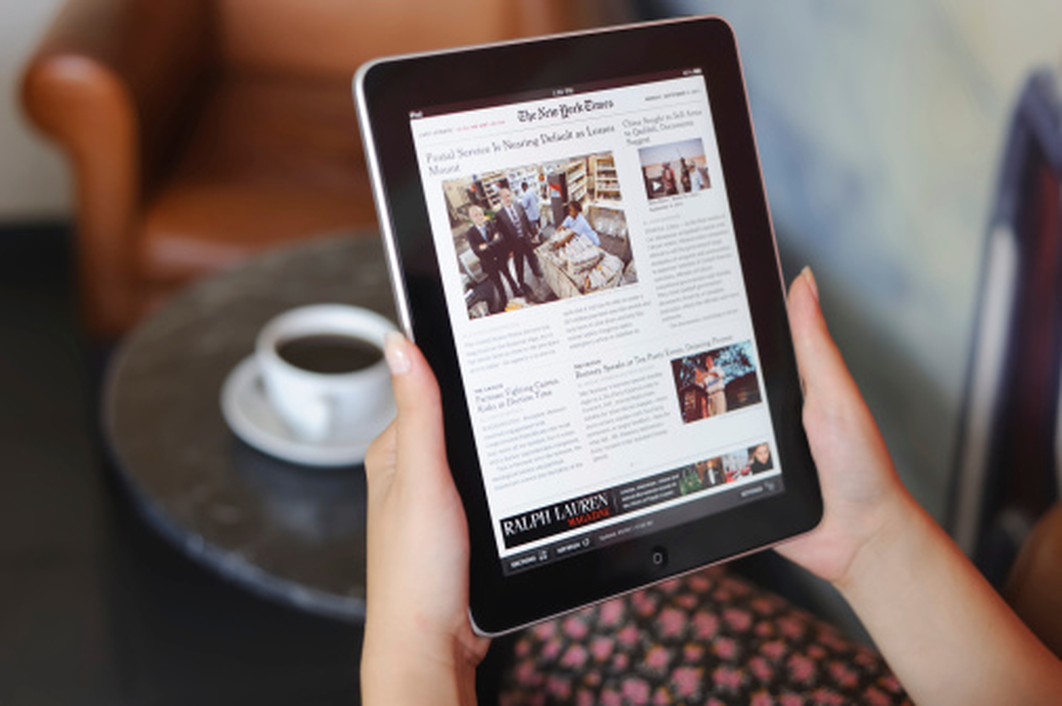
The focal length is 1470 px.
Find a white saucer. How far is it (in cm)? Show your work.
Pixel: (277, 434)
Opposite edges: (223, 401), (367, 449)
Apparent size = sqrt((367 - 223)^2 + (449 - 401)^2) = 152 px
Real size: about 11.1 cm
Distance from the camera = focal length * real size / apparent size = 1470 * 11.1 / 152 = 107.3 cm
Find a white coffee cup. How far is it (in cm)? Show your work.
Pixel: (327, 390)
Opposite edges: (292, 311), (361, 436)
Apparent size = sqrt((361 - 292)^2 + (436 - 311)^2) = 143 px
Real size: about 10.2 cm
Distance from the camera = focal length * real size / apparent size = 1470 * 10.2 / 143 = 104.9 cm
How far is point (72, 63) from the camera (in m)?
1.41
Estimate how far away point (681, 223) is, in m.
0.83
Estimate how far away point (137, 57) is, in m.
1.49
